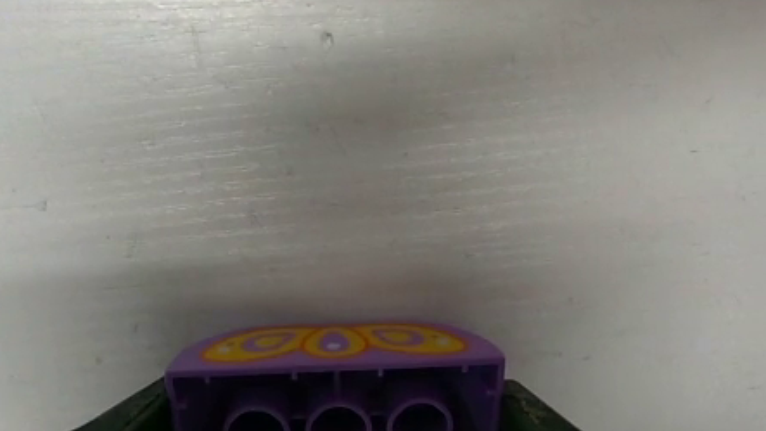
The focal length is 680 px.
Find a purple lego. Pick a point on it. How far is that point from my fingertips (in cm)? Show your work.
Where the fingertips would meet: at (341, 393), depth ≈ 14.9 cm
Purple lego: at (306, 412), depth ≈ 13.3 cm
Forward = object depth - fingertip depth = 13.3 - 14.9 = -1.6 cm
Right of the fingertips ≈ -0.6 cm
Down from the fingertips ≈ 0.2 cm
Total distance = √(forward² + right² + down²) = √((-1.6)² + (-0.6)² + 0.2²) = 1.7 cm
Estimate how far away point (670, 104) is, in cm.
13.4
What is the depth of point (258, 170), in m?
0.135
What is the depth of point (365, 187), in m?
0.138
